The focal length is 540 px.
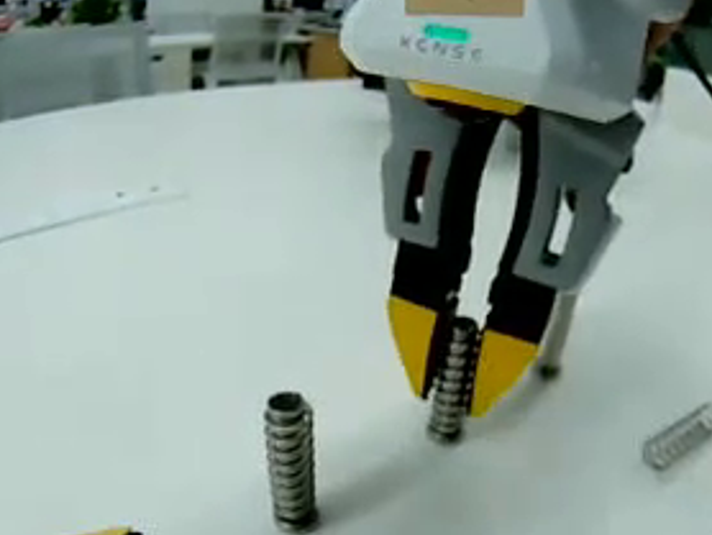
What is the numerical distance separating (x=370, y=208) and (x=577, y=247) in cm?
32.2

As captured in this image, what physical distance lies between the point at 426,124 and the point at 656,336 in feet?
0.762

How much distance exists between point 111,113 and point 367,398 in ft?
2.640

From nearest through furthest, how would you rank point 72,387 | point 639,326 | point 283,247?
point 72,387 → point 639,326 → point 283,247

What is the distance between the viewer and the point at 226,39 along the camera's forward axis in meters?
2.810

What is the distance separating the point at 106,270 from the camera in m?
0.357

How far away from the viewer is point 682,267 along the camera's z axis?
1.347 feet

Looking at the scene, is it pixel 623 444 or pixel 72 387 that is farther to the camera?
pixel 72 387

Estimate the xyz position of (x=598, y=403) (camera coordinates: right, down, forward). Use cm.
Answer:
(12.2, 6.9, 25.2)

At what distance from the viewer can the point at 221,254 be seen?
1.259 feet

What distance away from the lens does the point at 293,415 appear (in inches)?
6.25

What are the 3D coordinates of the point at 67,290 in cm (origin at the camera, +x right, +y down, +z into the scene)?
(-19.4, 1.4, 32.9)

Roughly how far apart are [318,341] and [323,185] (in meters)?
0.263

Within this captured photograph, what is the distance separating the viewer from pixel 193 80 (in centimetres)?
270.8

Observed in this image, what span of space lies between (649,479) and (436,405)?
0.338 ft

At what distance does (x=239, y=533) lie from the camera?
0.592 ft

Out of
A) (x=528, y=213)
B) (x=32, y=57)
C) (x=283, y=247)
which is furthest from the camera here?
(x=32, y=57)

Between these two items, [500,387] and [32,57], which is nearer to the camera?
[500,387]

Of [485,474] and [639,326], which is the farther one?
[639,326]

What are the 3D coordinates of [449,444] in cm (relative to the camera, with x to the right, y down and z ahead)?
(4.0, 7.7, 22.8)

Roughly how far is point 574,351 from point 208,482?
21.1 centimetres

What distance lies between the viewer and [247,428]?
9.10 inches

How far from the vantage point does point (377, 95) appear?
1.082 meters
